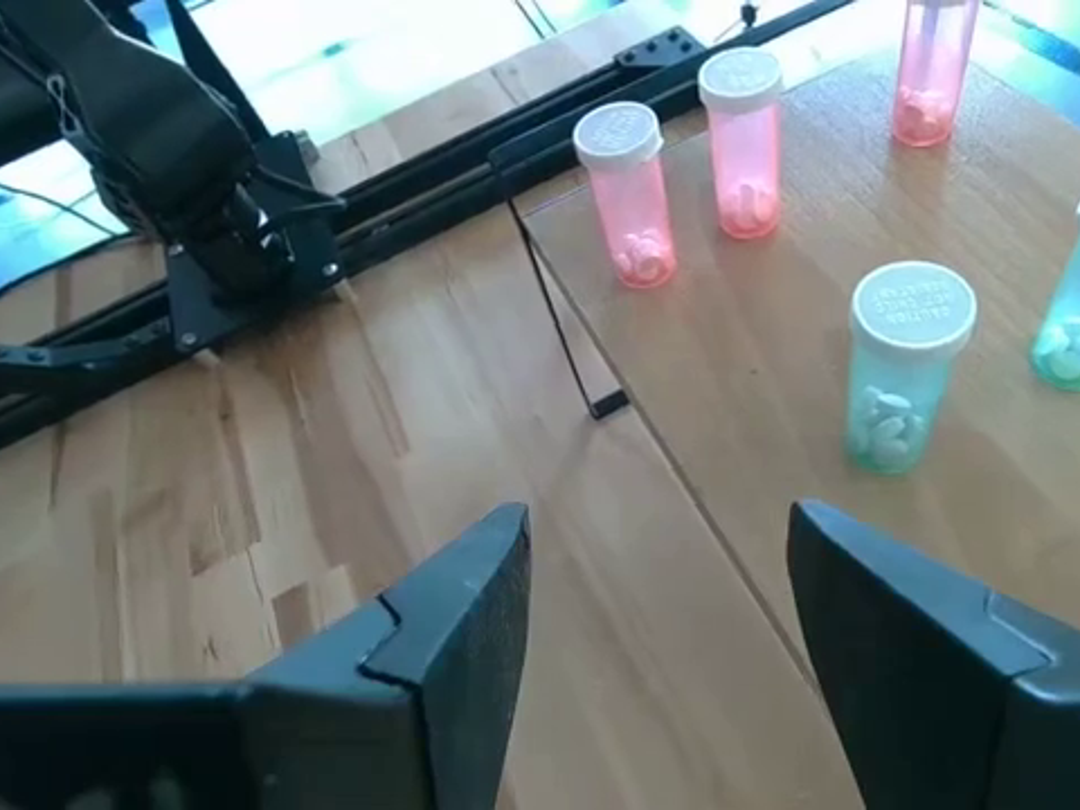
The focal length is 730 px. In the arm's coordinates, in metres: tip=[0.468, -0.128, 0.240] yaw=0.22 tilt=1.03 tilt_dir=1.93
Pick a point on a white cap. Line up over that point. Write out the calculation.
White cap: pixel (914, 302)
Where the gripper would land: (762, 803)
Offset right in the picture ≈ 0.054 m
Offset up in the picture ≈ 0.068 m
Picture right, in the arm's axes = (cos(yaw), sin(yaw)) = (cos(0.22), sin(0.22)) = (0.976, 0.218)
Picture up, in the arm's axes = (-sin(yaw), cos(yaw)) = (-0.218, 0.976)
Move = offset right × picture right + offset up × picture up = 0.054 × (0.976, 0.218) + 0.068 × (-0.218, 0.976) = (0.038, 0.078) m
Goal = tip + move = (0.468, -0.128) + (0.038, 0.078) = (0.506, -0.050) m
Length of the move = √(0.038² + 0.078²) = 0.087 m
Already lined up (within 0.02 m)? 0.087 ≥ 0.02, so no
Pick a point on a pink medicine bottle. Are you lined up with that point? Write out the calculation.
Pink medicine bottle: pixel (739, 77)
Where the gripper would land: (762, 803)
Offset right in the picture ≈ 0.026 m (as if seen from straight overhead; perspective puts the point's pixel left of the landing spot)
Offset up in the picture ≈ 0.167 m
Picture right, in the arm's axes = (cos(yaw), sin(yaw)) = (cos(0.22), sin(0.22)) = (0.976, 0.218)
Picture up, in the arm's axes = (-sin(yaw), cos(yaw)) = (-0.218, 0.976)
Move = offset right × picture right + offset up × picture up = 0.026 × (0.976, 0.218) + 0.167 × (-0.218, 0.976) = (-0.011, 0.169) m
Goal = tip + move = (0.468, -0.128) + (-0.011, 0.169) = (0.457, 0.041) m
Length of the move = √((-0.011)² + 0.169²) = 0.169 m
Lined up (within 0.02 m)? 0.169 ≥ 0.02, so no
